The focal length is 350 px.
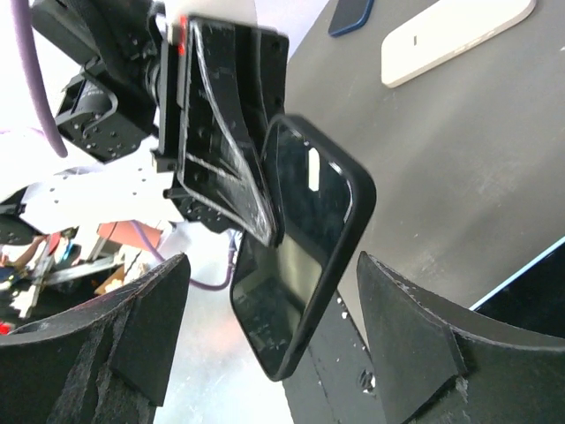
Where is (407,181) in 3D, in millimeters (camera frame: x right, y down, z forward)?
(125, -33, 344)

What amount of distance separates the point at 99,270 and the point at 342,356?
8.853 feet

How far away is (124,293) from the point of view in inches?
3.87

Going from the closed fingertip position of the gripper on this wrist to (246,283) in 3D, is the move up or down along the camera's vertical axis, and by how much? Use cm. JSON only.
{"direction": "down", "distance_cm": 2.3}

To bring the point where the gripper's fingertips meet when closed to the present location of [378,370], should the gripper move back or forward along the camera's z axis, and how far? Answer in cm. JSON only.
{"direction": "back", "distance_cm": 3.0}

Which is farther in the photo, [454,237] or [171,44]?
[454,237]

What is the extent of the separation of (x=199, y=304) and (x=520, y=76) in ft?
1.728

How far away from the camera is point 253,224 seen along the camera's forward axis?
19.2 centimetres

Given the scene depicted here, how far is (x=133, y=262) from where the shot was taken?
0.922 m

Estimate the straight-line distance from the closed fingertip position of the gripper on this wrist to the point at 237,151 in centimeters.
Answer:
6.9

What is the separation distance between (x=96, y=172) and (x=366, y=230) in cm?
33.0

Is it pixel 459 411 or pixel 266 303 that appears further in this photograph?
pixel 266 303

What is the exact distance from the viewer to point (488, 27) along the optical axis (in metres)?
0.315

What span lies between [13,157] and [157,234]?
0.504 m

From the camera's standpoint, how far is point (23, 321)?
7.660 feet

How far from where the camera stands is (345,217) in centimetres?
13.7

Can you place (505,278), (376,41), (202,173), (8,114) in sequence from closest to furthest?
(202,173) → (505,278) → (376,41) → (8,114)

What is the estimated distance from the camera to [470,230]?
0.282 metres

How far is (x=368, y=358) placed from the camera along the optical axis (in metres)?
0.315

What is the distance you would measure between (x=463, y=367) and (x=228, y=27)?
0.185 metres

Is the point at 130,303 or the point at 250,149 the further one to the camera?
the point at 250,149

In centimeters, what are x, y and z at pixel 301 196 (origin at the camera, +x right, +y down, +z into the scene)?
(0.9, -0.9, 16.1)

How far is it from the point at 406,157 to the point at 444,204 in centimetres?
7.0

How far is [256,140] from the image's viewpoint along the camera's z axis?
0.200 metres

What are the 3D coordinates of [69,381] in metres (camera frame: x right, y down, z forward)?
(-0.039, 0.030, 0.063)

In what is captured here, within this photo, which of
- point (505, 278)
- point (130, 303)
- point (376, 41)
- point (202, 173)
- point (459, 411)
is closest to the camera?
point (459, 411)

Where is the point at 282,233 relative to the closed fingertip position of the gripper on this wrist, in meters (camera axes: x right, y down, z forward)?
(0.004, -0.010, 0.031)
